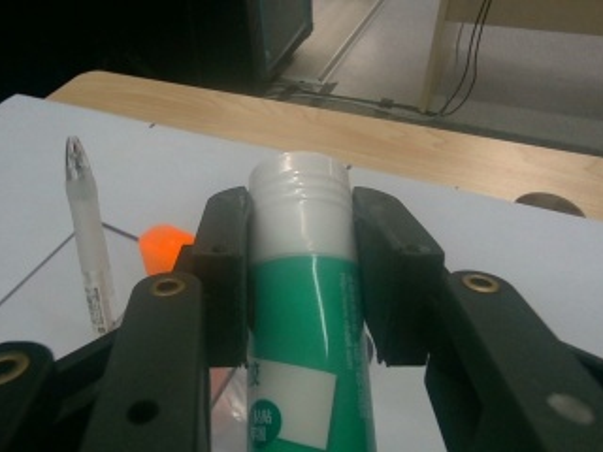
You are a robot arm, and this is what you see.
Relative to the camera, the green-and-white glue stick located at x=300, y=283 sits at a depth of 87 mm.
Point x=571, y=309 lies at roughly 248 mm from the camera.
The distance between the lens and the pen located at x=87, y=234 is 157 mm.
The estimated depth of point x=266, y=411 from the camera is 78 mm.
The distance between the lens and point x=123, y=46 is 1328 mm.
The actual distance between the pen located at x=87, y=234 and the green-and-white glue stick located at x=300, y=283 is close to 110 mm.
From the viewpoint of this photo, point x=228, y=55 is 1433 mm away.
